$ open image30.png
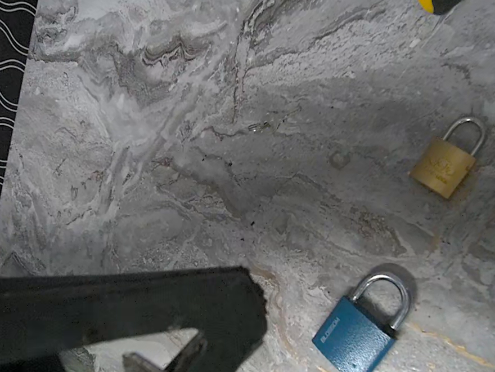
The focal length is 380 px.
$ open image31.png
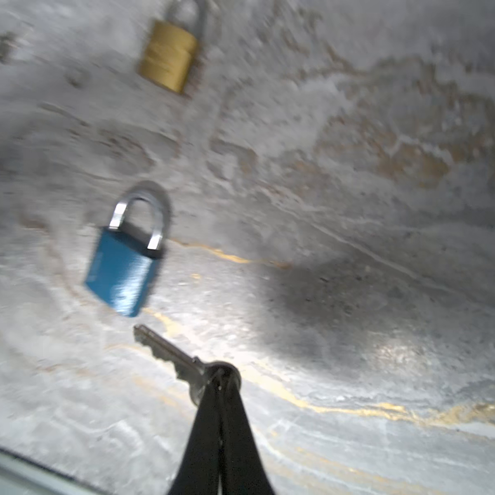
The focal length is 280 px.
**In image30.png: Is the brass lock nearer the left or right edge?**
Right.

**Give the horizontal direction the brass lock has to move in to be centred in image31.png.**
Right.

